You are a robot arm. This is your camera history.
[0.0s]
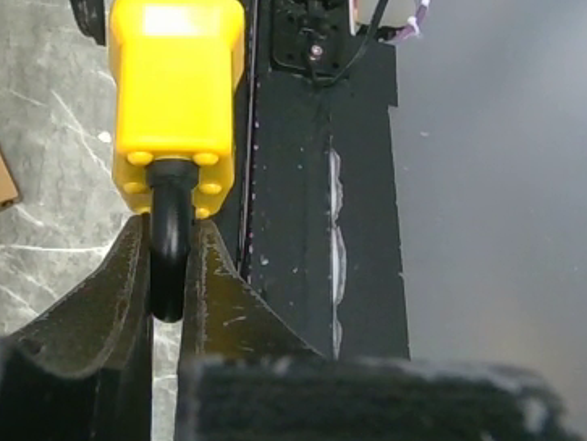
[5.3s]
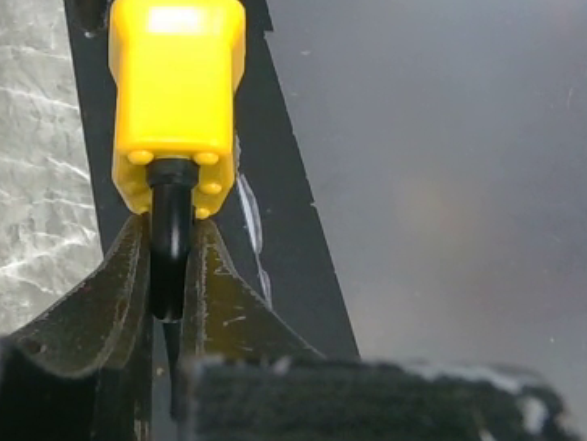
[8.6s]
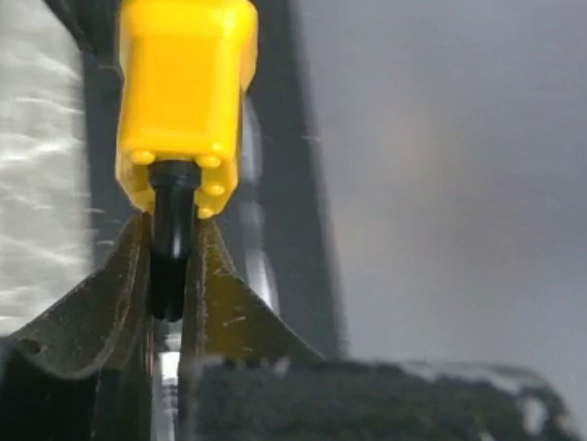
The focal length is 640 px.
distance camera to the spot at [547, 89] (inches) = 20.8
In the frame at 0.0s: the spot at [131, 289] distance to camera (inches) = 3.9
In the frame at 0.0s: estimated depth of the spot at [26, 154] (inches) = 16.7
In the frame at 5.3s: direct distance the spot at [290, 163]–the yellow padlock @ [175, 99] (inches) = 14.0
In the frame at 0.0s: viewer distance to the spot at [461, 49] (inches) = 23.3
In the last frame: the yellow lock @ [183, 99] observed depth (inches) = 4.6
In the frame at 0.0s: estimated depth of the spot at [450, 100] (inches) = 22.2
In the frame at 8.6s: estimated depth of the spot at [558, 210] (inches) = 20.4
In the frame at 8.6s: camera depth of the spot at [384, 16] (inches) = 18.4
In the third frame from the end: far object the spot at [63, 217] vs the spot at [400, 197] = spot at [400, 197]
